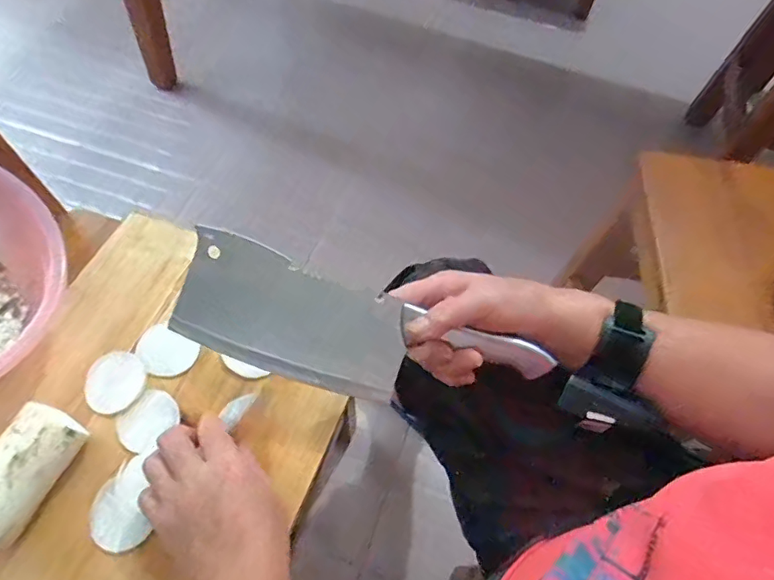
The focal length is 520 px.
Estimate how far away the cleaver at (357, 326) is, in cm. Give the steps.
Endpoints: (195, 230), (556, 365)
Actual span ≈ 31.0 cm
Apparent span = √((556 - 195)² + (365 - 230)²) = 385 px
Distance = focal length · actual span / apparent span = 520 · 31.0 / 385 = 41.9 cm
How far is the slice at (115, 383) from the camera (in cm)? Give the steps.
Endpoints: (115, 351), (115, 415)
Actual span ≈ 5.8 cm
Apparent span = 415 - 351 = 64 px
Distance = focal length · actual span / apparent span = 520 · 5.8 / 64 = 47.1 cm
